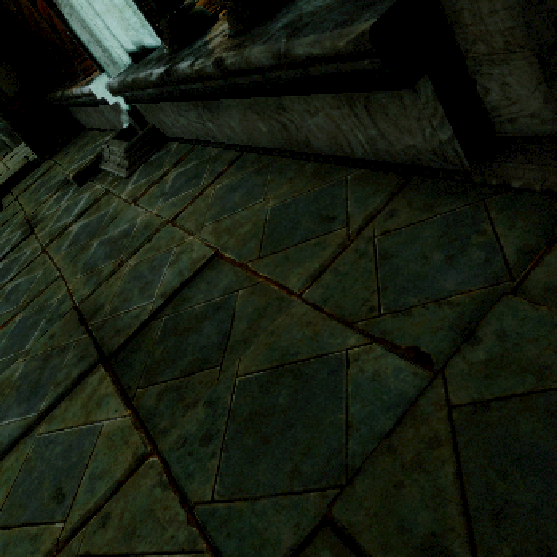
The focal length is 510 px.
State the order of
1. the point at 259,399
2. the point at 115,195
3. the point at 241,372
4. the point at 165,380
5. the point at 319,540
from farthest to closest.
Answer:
the point at 115,195 → the point at 165,380 → the point at 241,372 → the point at 259,399 → the point at 319,540

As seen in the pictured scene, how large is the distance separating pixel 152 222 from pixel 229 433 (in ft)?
6.67

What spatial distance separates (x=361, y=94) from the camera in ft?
6.82

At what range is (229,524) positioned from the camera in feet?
5.14

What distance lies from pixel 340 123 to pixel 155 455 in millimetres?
1626

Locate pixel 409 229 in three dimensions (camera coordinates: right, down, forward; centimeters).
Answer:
(51, -20, 207)

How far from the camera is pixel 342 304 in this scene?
6.51 ft

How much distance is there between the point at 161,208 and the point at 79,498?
2129mm

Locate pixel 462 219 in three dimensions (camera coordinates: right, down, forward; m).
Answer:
(0.67, -0.23, 1.95)

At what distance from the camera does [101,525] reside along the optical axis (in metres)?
1.86

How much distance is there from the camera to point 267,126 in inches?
116

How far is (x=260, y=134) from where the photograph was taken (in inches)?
122

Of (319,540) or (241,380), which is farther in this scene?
(241,380)

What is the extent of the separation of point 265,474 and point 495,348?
0.75m

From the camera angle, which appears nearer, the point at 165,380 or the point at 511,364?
the point at 511,364

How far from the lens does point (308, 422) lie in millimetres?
1663

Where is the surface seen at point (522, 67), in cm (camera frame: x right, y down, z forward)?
(75, -66, 160)

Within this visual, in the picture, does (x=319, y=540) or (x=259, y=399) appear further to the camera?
(x=259, y=399)

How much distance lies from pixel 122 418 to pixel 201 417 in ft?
1.52

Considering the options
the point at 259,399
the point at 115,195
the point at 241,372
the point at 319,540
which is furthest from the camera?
the point at 115,195

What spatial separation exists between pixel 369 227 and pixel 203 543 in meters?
1.33

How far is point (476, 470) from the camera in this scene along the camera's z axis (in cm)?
128

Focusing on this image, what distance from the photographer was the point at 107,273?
330cm
